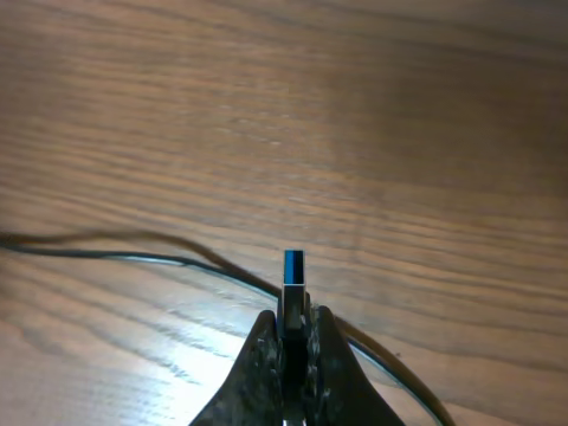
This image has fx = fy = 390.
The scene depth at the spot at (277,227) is 8.0 inches.
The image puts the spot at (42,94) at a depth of 8.5 inches.
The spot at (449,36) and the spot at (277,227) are 5.1 inches apart.
